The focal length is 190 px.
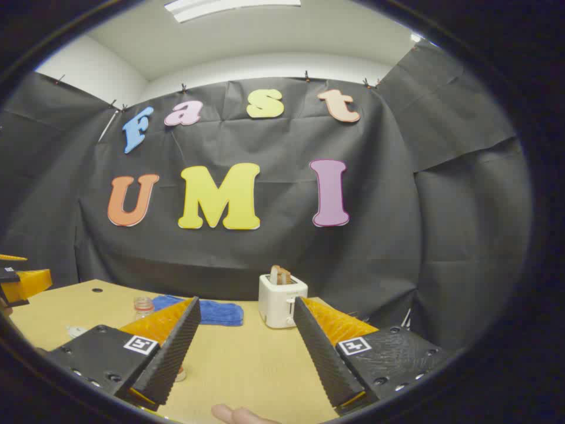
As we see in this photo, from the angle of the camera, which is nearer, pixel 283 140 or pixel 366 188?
pixel 366 188

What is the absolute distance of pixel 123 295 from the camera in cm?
52.6

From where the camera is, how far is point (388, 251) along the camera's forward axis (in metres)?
0.692

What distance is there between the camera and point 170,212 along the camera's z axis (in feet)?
2.463

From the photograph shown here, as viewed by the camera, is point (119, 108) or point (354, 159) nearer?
point (354, 159)

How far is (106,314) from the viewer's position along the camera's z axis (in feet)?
1.033

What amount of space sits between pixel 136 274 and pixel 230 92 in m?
1.297

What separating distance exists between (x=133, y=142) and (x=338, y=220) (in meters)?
1.306

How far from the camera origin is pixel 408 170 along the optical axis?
0.734 m

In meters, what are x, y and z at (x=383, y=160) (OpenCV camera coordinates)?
(0.479, -0.267, 0.765)

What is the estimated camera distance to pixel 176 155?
819mm

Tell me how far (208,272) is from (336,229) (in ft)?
1.849

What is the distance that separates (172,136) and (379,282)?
1325 mm

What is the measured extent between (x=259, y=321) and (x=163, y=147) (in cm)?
106.5

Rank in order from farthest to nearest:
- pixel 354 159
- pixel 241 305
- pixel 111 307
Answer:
1. pixel 354 159
2. pixel 241 305
3. pixel 111 307

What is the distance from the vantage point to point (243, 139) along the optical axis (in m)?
0.858

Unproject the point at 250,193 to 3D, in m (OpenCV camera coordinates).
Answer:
(-0.132, -0.088, 0.776)

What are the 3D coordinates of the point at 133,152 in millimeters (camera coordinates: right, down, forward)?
(-894, -433, 843)

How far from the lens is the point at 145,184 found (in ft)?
2.591

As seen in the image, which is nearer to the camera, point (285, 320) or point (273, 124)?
point (285, 320)

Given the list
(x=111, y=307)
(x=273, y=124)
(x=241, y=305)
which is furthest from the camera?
(x=273, y=124)

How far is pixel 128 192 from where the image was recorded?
777 millimetres

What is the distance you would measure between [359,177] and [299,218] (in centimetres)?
33.3
